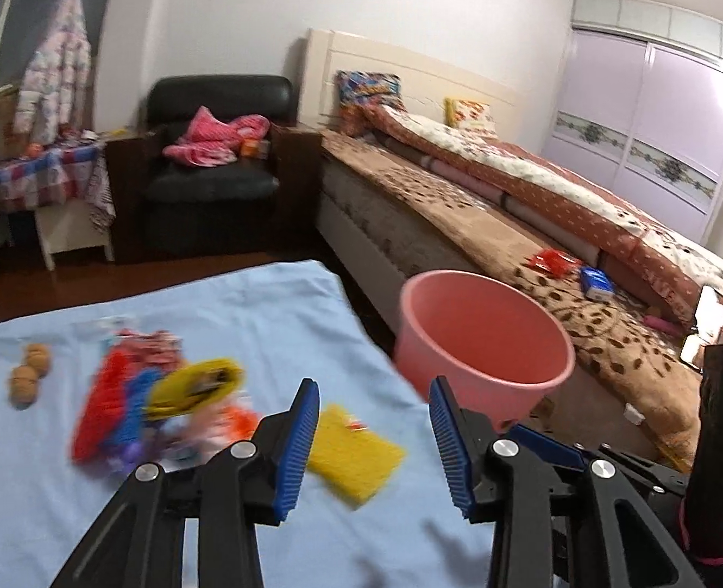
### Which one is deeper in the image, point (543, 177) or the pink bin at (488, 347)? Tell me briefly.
Point (543, 177) is the farther one.

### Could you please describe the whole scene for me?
Two black grippers with blue-lined fingers reach over a light blue cloth holding a colourful pile of items, a yellow item and some walnut-like objects, with a pink tub beside it. Behind them are a bed with patterned bedding, a dark armchair with a pink cloth on it, and a pale wardrobe with sliding doors.

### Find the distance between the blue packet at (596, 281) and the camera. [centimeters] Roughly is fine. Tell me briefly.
Its depth is about 51 cm.

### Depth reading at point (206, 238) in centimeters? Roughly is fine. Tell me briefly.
It's roughly 129 cm from the lens.

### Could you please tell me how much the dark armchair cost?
Sorry, the photo can't tell me that.

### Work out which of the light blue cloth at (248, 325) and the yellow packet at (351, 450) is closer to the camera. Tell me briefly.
The yellow packet is closest.

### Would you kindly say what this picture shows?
It shows a bedroom where two black grippers are held over a light blue surface scattered with colourful items.

